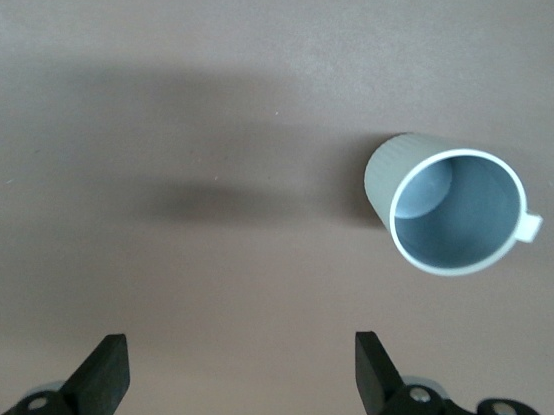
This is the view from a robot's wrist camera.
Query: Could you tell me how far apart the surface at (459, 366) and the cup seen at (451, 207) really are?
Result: The distance of the surface at (459, 366) from the cup seen at (451, 207) is about 17.9 cm.
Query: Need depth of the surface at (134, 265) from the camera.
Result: In this image, the depth of the surface at (134, 265) is roughly 35.7 cm.
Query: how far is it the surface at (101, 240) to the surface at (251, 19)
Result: Measured in 3D, the distance from the surface at (101, 240) to the surface at (251, 19) is 23.2 cm.
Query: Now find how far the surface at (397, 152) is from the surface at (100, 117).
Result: The direct distance between the surface at (100, 117) and the surface at (397, 152) works out to 23.8 cm.
